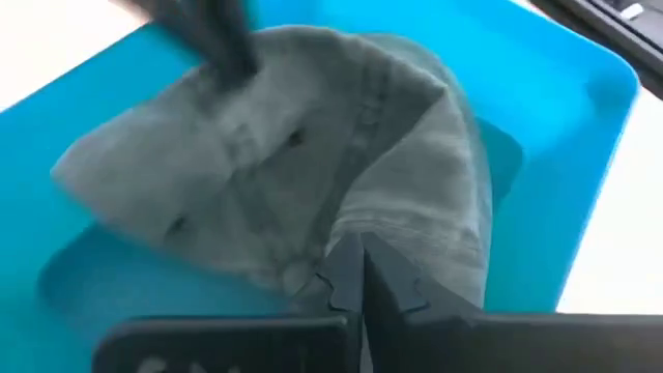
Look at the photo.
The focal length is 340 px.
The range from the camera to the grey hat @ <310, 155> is 6.5 inches.
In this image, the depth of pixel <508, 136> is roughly 8.5 inches.
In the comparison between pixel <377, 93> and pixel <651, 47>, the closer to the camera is pixel <377, 93>.
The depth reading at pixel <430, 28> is 8.0 inches.
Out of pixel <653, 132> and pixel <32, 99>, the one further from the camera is pixel <653, 132>.
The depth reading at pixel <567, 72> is 7.0 inches.
